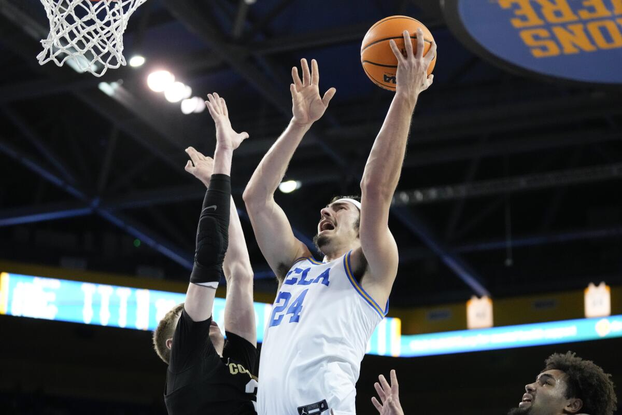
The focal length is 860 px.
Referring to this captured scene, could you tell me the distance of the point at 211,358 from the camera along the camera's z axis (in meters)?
4.07

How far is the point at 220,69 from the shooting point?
10.6 m

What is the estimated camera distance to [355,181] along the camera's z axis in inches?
472

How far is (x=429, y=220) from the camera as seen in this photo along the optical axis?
14.3 meters

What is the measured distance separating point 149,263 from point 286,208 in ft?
12.1

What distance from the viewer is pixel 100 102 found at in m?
10.1

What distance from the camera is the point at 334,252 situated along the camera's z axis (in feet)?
13.3

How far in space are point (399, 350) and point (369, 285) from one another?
11315 millimetres

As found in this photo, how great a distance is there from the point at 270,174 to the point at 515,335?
10.8 meters

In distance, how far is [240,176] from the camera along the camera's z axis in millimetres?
11820

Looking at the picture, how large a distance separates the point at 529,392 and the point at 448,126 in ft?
21.5

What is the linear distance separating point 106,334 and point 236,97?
509 cm

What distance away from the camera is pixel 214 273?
376 centimetres

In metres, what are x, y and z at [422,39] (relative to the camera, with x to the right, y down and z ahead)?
(0.47, -0.71, 3.62)

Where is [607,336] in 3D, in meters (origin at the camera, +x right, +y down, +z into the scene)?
(4.56, 1.99, 13.20)

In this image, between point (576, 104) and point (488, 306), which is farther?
point (488, 306)

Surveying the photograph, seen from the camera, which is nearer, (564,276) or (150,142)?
(150,142)

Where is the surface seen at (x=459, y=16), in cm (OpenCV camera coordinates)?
(116, -149, 668)

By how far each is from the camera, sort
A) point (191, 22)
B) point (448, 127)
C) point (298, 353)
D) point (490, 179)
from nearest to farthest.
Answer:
1. point (298, 353)
2. point (191, 22)
3. point (448, 127)
4. point (490, 179)

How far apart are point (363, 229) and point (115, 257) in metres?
12.4

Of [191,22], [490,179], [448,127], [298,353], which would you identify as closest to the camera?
[298,353]

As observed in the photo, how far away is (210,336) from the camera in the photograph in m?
4.39

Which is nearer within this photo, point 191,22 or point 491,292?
point 191,22
